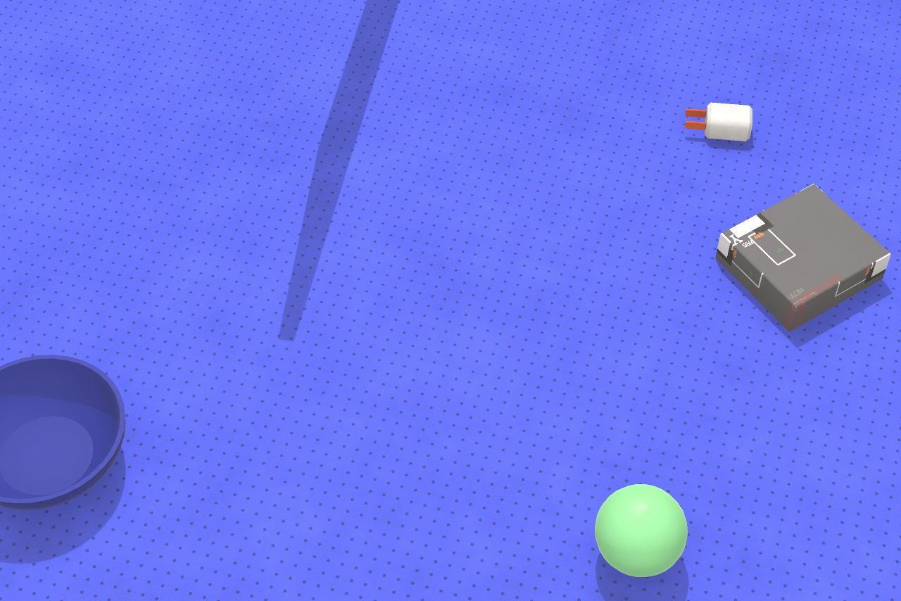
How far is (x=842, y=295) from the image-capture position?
3.370 ft

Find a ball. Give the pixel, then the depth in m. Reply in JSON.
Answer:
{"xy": [640, 530], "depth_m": 0.869}

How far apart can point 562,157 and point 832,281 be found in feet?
0.724

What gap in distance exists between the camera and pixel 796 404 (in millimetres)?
984

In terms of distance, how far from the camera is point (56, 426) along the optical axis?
968 mm

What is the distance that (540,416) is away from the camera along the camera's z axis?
0.978 meters

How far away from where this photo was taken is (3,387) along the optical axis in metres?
0.964

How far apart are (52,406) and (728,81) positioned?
0.555 metres

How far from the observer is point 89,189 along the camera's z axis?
1100 mm

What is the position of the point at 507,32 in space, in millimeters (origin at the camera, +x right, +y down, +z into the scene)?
(45, -210, 1204)

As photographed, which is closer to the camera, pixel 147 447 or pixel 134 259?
pixel 147 447

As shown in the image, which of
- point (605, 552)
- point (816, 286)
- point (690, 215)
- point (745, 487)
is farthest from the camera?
point (690, 215)

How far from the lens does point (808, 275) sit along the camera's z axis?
39.94 inches

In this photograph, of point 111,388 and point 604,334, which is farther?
point 604,334

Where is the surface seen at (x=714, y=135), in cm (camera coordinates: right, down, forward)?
(19.3, -12.1, 112.3)

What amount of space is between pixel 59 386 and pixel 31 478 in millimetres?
63

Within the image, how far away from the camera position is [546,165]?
1.115 meters

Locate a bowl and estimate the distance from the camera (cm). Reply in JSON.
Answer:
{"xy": [55, 430], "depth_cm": 96.6}

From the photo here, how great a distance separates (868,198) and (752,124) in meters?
0.098
